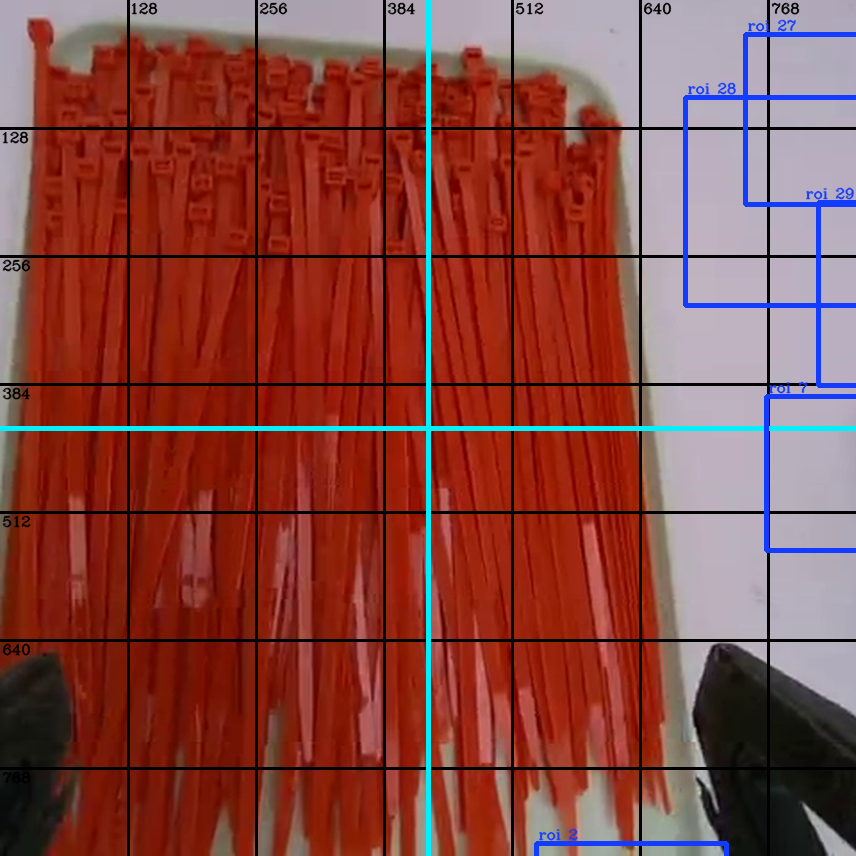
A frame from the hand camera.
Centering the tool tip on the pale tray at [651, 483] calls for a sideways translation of 115 mm right.
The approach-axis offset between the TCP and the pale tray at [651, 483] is 188 mm.
